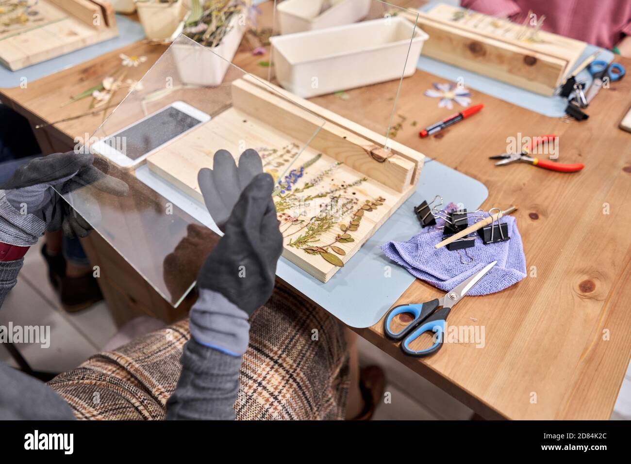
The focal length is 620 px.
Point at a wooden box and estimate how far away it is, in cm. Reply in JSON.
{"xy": [323, 170], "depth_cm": 89.1}
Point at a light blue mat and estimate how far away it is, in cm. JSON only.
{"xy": [368, 264], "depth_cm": 79.8}
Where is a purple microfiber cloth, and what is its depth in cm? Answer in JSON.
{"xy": [450, 262], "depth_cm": 78.6}
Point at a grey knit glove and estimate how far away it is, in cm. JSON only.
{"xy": [246, 249], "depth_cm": 65.8}
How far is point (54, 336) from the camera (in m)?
1.42
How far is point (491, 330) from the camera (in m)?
0.73
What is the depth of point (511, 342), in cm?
72.0
